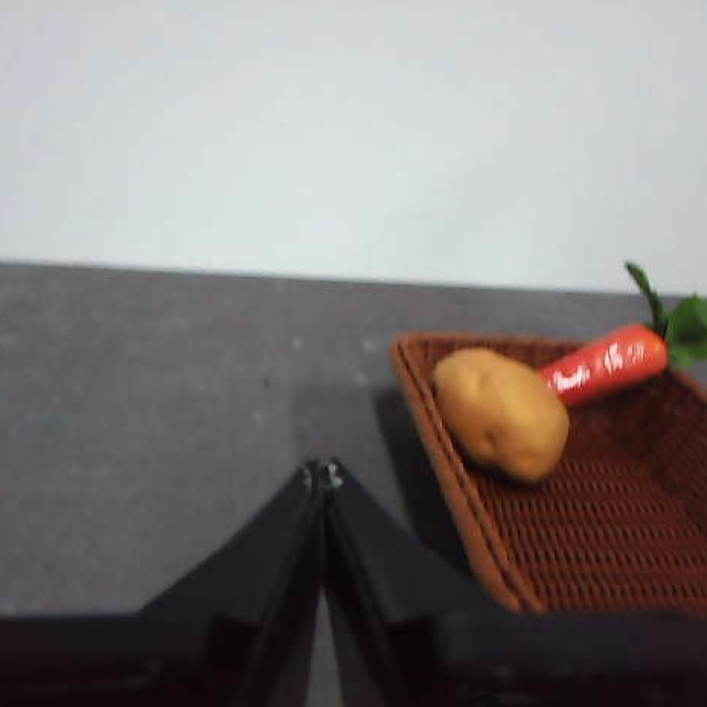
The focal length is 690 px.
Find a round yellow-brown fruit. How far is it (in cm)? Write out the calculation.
Position in the image: (499, 409)
Opposite edges: (449, 356), (552, 468)
Size in the image = sqrt((552 - 449)^2 + (468 - 356)^2) = 152 px
True size: about 8.9 cm
Distance from the camera = focal length * true size / size in the image = 690 * 8.9 / 152 = 40.4 cm
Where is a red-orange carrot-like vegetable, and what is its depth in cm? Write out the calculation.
Position in the image: (627, 355)
Opposite edges: (594, 340), (616, 388)
Size in the image = sqrt((616 - 594)^2 + (388 - 340)^2) = 53 px
True size: about 3.5 cm
Distance from the camera = focal length * true size / size in the image = 690 * 3.5 / 53 = 45.6 cm
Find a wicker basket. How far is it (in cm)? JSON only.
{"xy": [665, 509], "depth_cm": 40.3}
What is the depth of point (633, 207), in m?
0.79
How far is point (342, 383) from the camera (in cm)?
53.9
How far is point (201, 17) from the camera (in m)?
0.65
